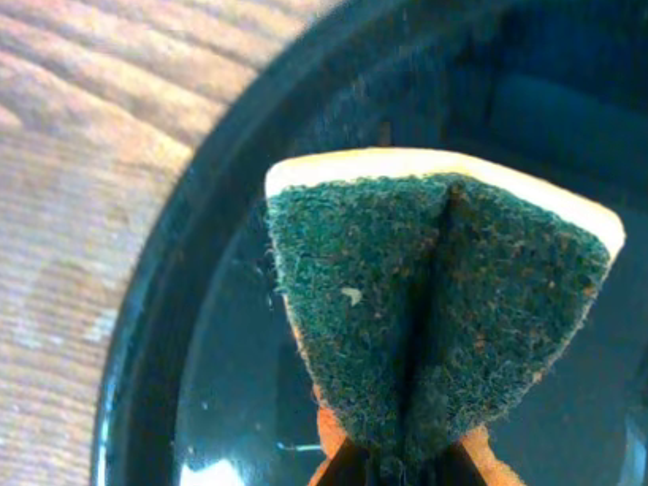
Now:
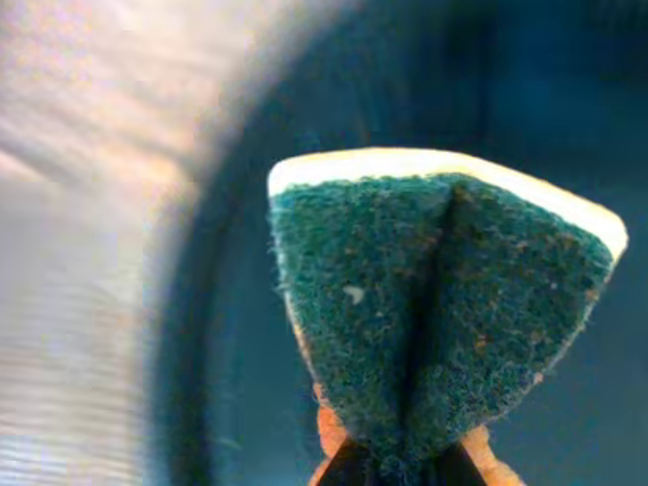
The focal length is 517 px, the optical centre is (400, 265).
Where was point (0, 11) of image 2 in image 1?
out of view
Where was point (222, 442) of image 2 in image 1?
[186, 444]
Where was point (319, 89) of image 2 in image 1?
[341, 71]
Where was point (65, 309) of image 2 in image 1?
[25, 276]
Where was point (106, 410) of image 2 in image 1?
[60, 394]
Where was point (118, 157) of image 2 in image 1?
[103, 113]
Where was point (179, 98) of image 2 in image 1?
[181, 56]
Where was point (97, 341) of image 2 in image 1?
[57, 316]
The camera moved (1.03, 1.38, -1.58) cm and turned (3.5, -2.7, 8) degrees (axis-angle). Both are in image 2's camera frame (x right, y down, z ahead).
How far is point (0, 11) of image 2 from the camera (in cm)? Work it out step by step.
In image 1: out of view, so can't triangulate
Depth by eye ~ 19.2 cm
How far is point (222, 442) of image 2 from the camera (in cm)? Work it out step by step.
In image 1: (186, 444)
Lens distortion: small
Corrected for the turn = (186, 444) rotated by (-3.5, 2.7, -8) degrees = (238, 504)
Shift in y = 504 - 442 = 62 px
Pixels from centre = 504 - 265 = 239 px
Depth = (focal length * move down - pixels from centre * move ahead) / shift = (517 * 1.38 - 239 * (-1.58)) / 62 = (713.46 - (-377.62)) / 62 = 1091.08 / 62 = 17.6 cm
